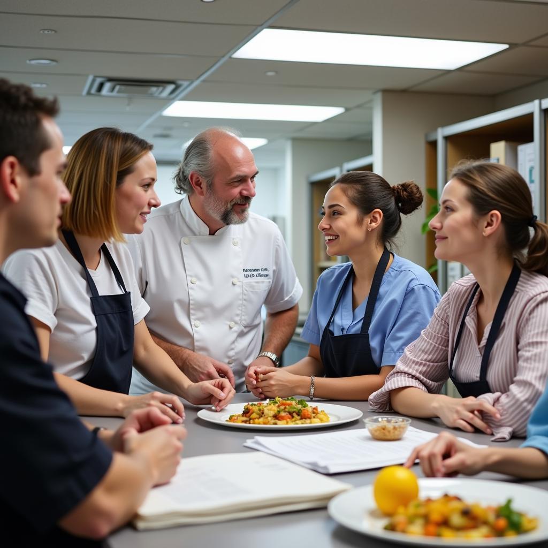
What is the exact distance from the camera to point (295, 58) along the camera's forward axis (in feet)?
13.5

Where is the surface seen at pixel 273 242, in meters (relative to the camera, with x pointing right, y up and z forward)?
(0.00, 0.13, 2.88)

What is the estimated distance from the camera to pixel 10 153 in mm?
1080

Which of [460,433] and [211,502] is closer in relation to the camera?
[211,502]

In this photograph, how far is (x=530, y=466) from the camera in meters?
1.28

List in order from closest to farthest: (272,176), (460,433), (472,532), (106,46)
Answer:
(472,532) < (460,433) < (106,46) < (272,176)

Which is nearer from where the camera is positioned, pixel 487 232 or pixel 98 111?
pixel 487 232

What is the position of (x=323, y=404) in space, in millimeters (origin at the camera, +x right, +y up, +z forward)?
(138, -366, 2002)

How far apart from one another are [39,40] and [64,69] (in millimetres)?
636

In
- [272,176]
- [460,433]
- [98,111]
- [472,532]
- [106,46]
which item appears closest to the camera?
[472,532]

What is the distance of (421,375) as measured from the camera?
1986mm

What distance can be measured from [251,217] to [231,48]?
4.70 ft

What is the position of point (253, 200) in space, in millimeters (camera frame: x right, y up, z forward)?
(-266, 969, 9500)

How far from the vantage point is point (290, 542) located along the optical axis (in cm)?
102

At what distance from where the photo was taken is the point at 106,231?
6.45 ft

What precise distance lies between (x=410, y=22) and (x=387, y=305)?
1.81m

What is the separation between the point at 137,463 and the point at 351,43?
3199mm

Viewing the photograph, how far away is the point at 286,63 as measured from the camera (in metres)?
4.21

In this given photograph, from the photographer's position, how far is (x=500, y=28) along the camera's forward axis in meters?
3.55

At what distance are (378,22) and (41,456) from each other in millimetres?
3007

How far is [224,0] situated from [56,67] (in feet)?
5.34

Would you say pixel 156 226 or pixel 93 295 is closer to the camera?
pixel 93 295

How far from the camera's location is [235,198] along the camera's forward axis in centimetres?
265
